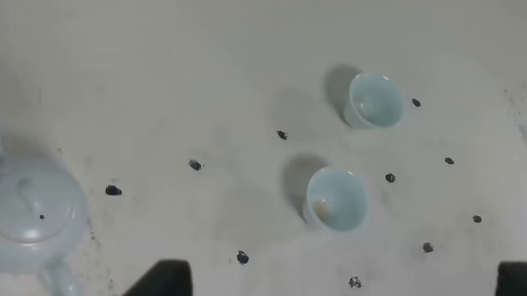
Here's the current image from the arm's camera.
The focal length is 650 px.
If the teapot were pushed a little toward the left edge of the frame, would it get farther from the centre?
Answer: yes
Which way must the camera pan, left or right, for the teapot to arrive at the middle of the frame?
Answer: left
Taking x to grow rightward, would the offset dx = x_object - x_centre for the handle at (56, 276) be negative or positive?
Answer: negative
